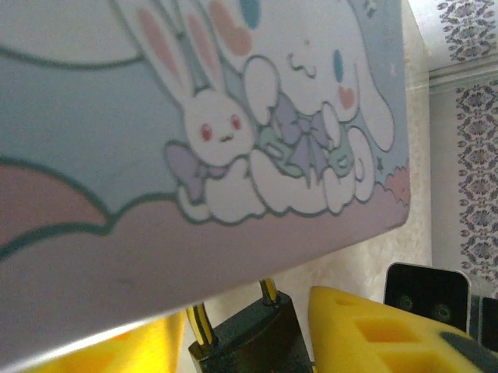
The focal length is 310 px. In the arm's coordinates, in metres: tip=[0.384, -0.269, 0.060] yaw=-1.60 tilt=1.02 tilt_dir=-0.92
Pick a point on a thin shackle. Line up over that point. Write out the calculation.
Thin shackle: at (201, 322)
Where the gripper would land: (246, 300)
Error right in the picture ≈ -0.019 m
Error up in the picture ≈ -0.003 m
Picture right, in the arm's axes = (cos(yaw), sin(yaw)) = (cos(-1.60), sin(-1.60)) = (-0.029, -1.000)
Picture up, in the arm's axes = (-sin(yaw), cos(yaw)) = (1.000, -0.029)
Move = error right * picture right + error up * picture up = -0.019 * (-0.029, -1.000) + (-0.003) * (1.000, -0.029) = (-0.002, 0.019) m
New position = tip + move = (0.384, -0.269) + (-0.002, 0.019) = (0.382, -0.250) m
Length of the move = sqrt((-0.002)^2 + 0.019^2) = 0.019 m
Already lined up (within 0.02 m)? 0.019 < 0.02, so yes
